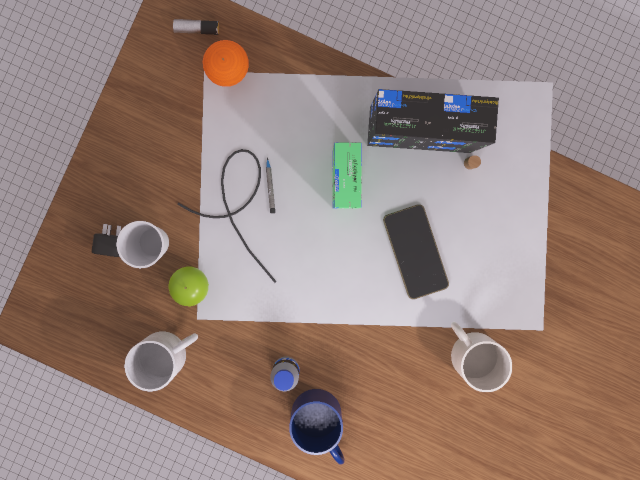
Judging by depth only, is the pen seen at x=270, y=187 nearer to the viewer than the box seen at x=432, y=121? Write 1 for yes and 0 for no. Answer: 0
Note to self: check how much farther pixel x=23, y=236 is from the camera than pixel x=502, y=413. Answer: 2.1 ft.
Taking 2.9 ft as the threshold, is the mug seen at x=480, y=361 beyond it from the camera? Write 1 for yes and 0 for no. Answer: 1
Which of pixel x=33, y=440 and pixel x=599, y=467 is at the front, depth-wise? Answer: Pixel x=599, y=467.
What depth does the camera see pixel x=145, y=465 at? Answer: 6.9 ft.
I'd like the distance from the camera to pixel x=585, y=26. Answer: 6.8 ft.
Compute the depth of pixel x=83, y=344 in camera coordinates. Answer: 4.8 ft.
